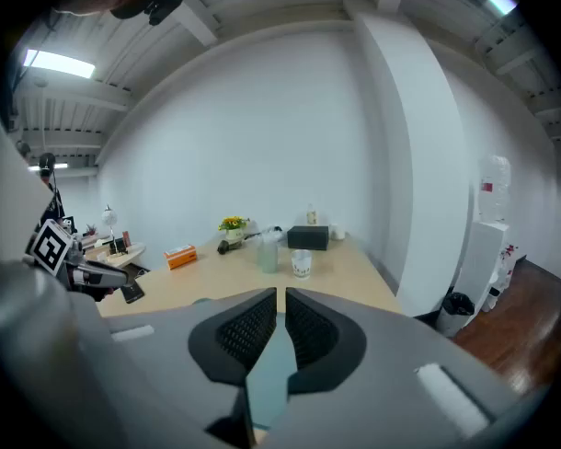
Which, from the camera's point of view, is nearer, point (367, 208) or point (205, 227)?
point (367, 208)

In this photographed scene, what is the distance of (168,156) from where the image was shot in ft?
3.575

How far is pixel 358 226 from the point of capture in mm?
910

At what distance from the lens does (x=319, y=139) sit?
83.9 centimetres

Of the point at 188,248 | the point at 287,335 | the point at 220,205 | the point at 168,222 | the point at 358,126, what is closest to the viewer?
the point at 287,335

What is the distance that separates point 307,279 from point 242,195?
0.805 meters

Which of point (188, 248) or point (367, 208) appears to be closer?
point (188, 248)

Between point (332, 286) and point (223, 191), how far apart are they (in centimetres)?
101.2

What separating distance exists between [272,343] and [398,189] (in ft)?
3.298

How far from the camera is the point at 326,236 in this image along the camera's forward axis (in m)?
0.658

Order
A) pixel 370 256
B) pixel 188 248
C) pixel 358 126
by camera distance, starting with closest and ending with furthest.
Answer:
pixel 188 248 < pixel 358 126 < pixel 370 256

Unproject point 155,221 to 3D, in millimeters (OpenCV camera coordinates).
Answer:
(-1413, -30, 1271)

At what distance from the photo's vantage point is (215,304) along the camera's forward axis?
71 mm

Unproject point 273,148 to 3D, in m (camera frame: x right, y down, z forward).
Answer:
(-0.051, -0.541, 0.912)

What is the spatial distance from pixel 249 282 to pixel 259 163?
81.7 cm

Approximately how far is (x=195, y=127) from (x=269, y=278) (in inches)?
54.24

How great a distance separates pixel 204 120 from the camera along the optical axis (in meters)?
0.953

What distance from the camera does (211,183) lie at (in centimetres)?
105.4

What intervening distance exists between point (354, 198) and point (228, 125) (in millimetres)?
1112

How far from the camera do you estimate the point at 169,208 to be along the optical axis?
1.192 m

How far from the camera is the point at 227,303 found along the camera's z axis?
0.247ft

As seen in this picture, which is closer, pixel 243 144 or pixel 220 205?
pixel 243 144

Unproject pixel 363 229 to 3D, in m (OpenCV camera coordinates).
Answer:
(0.598, 0.038, 0.905)
